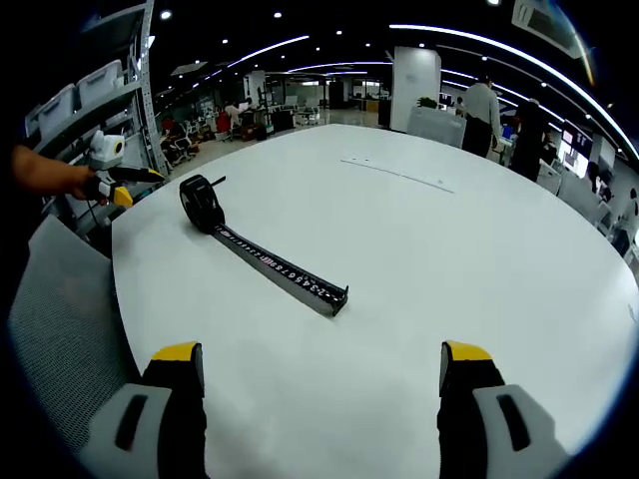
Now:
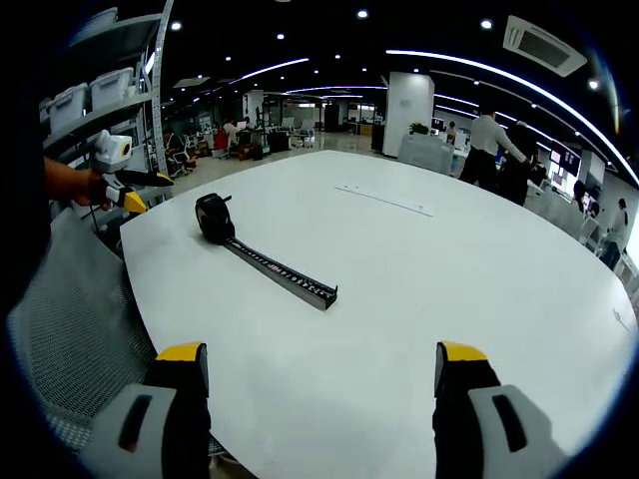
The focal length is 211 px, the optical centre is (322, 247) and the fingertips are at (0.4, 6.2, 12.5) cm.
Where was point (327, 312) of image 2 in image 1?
[334, 320]
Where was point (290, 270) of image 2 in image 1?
[287, 264]
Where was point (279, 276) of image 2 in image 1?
[273, 272]
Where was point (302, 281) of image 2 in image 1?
[302, 279]
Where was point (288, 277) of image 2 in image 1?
[284, 274]
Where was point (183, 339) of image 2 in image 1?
[176, 340]
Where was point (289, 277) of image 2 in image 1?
[285, 274]
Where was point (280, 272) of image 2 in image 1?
[274, 267]
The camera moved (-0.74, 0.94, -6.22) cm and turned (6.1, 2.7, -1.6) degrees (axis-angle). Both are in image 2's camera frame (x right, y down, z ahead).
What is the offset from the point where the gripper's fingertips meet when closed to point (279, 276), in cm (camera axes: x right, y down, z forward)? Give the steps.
Match in image 1: (273, 272)
Lens distortion: small
Without the rotation = (273, 272) rotated by (-6.1, -2.7, 1.6) degrees = (260, 294)
Shift in x = 260 - 279 = -19 px
Pixels from centre = 260 - 322 = -62 px
Depth = (focal length * move right - pixels from centre * move ahead) / shift = (211 * (-0.74) - (-62) * (-6.22)) / (-19) = (-156.14 - 385.64) / (-19) = -541.78 / (-19) = 28.5 cm
Right of the camera ≈ -5.9 cm
Down from the camera ≈ 4.1 cm
Offset = (right, down, depth) - fingertips = (-5.9, 4.1, 28.5) - (0.4, 6.2, 12.5) = (-6.3, -2.1, 16.0) cm
Between the fingers? no
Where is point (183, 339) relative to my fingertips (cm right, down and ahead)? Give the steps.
Match in image 1: (176, 340)
Lens distortion: too large to triangulate
Depth ≈ 19.9 cm
Right of the camera ≈ -17.0 cm
Down from the camera ≈ 11.3 cm
Offset = (right, down, depth) - fingertips = (-17.0, 11.3, 19.9) - (0.4, 6.2, 12.5) = (-17.4, 5.1, 7.4) cm
Between the fingers? no
